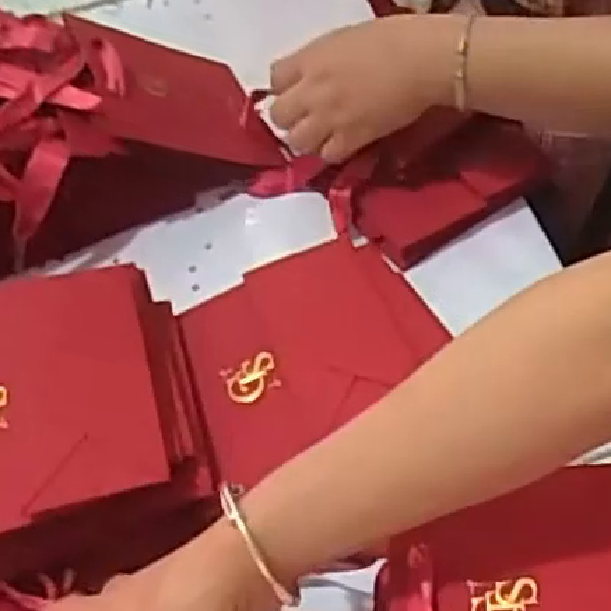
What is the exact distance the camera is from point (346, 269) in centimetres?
55.9

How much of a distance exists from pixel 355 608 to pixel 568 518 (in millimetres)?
138

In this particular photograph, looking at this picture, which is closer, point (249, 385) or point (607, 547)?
point (607, 547)

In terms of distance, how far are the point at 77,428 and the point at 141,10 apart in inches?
19.48

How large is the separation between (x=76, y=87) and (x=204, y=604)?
1.309ft

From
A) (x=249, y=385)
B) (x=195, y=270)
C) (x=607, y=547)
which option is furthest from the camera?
(x=195, y=270)

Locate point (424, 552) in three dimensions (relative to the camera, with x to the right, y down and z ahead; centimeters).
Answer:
(5.5, 11.4, 40.4)

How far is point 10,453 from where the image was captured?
478 mm

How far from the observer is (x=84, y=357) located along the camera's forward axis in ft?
1.663

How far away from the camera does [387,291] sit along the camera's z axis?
553 mm

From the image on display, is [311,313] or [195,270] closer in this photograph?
[311,313]

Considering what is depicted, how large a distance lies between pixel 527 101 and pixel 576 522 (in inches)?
11.07

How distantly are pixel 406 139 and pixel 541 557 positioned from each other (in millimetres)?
309

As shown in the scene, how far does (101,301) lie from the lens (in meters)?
0.526

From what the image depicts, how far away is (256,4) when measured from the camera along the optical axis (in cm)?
86.3

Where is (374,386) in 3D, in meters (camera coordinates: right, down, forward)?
(0.039, 0.045, 0.495)

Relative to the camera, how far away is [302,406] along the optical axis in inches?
19.78

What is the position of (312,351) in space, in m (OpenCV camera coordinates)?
(0.005, 0.027, 0.516)

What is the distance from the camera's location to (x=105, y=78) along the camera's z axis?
0.647m

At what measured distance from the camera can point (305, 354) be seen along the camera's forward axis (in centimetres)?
51.7

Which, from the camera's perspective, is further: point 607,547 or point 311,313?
point 311,313

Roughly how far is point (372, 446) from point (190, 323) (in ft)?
0.793

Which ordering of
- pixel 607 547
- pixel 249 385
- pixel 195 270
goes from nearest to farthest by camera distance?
pixel 607 547
pixel 249 385
pixel 195 270
